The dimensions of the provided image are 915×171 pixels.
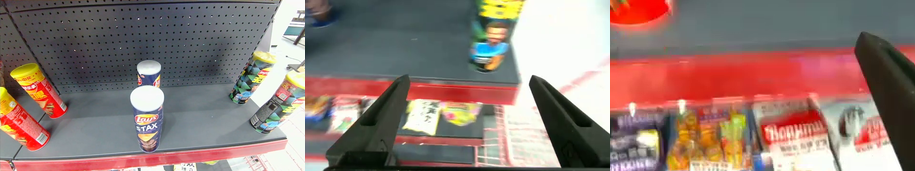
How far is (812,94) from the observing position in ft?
0.855

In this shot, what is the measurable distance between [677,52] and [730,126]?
411mm

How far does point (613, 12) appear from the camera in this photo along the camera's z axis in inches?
8.84

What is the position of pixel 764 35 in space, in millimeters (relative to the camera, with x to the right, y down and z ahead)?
(0, -38, 245)

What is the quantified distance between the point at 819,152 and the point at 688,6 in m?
0.437

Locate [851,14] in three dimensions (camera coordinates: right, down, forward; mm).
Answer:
(72, -60, 276)

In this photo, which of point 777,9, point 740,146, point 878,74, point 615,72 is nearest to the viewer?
point 878,74

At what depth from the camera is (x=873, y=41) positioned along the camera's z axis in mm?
127

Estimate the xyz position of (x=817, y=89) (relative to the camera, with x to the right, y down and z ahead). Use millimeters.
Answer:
(41, 3, 259)

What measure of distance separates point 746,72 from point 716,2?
7.2 cm

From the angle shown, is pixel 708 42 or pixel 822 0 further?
pixel 822 0

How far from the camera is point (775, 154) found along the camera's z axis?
0.610 metres

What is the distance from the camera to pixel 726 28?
0.247 meters

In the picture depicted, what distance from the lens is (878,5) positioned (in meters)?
0.289

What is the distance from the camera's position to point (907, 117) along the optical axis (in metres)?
0.105

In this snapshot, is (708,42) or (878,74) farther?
(708,42)

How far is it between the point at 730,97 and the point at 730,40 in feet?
0.144

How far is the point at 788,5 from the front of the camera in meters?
0.275

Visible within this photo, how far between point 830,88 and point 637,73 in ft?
0.486

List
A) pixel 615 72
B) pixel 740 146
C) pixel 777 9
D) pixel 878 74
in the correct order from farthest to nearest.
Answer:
pixel 740 146
pixel 777 9
pixel 615 72
pixel 878 74

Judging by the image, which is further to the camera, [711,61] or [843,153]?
[843,153]

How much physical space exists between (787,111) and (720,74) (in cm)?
43.6

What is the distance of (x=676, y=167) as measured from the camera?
1.840ft
